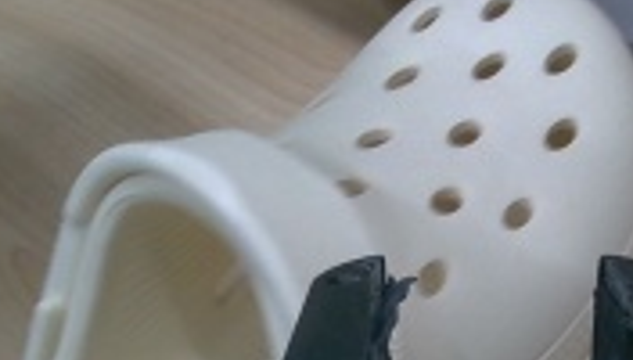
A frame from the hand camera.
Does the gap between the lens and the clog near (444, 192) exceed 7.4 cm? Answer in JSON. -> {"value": true}
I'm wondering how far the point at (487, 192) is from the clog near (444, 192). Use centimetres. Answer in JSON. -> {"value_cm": 0.9}
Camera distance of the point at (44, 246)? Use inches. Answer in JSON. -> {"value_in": 12.0}
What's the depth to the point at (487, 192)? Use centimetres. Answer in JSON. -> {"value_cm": 16.8}
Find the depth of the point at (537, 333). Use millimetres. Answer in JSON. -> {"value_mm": 159}
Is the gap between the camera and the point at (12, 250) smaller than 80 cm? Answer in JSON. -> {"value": true}
